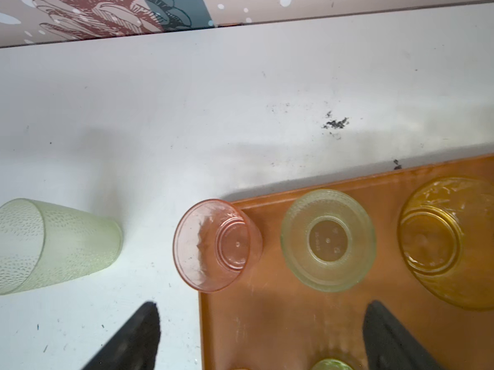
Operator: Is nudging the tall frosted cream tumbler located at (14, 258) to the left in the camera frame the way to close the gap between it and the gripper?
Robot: no
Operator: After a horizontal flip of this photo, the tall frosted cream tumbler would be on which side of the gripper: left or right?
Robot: right
